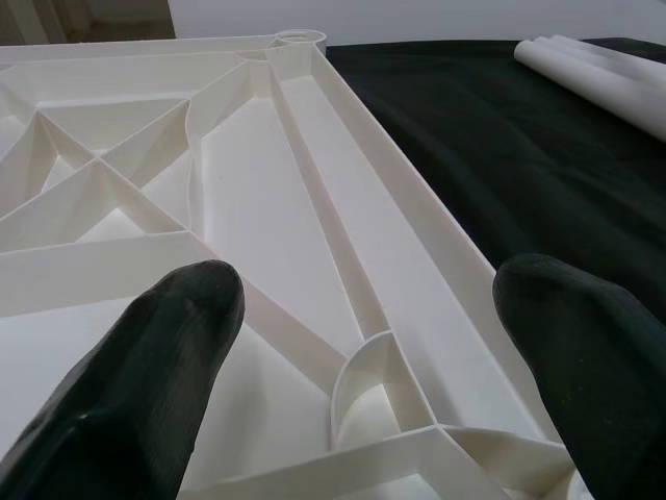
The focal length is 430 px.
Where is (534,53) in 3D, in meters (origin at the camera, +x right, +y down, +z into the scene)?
(0.223, -0.221, 0.483)

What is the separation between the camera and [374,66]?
48.1cm

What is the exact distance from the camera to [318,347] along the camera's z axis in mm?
150

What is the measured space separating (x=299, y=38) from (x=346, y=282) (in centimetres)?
35.7

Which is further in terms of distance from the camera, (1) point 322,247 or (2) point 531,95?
(2) point 531,95

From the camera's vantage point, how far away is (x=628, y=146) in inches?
13.24

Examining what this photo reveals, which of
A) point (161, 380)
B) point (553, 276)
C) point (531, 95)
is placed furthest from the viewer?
point (531, 95)

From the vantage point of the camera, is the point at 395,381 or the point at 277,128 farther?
the point at 277,128

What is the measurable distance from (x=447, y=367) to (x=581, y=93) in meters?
0.383

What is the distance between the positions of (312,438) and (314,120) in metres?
0.245

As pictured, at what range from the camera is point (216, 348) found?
0.279ft

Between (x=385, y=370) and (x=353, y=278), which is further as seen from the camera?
(x=353, y=278)

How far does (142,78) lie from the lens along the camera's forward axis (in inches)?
14.70

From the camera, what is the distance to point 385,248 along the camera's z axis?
207mm

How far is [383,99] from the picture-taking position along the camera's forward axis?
15.90 inches

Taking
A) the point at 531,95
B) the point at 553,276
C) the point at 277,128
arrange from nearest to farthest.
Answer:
the point at 553,276
the point at 277,128
the point at 531,95

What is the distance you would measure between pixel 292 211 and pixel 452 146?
0.158m

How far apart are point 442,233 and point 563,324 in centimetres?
12.7

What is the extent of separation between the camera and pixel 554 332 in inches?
3.08

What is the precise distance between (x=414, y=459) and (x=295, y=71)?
375mm

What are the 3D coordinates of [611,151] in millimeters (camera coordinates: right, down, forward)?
(212, -74, 329)

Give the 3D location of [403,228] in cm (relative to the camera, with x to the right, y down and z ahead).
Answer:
(3.3, -0.9, 22.2)

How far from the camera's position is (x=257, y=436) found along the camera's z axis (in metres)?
0.135
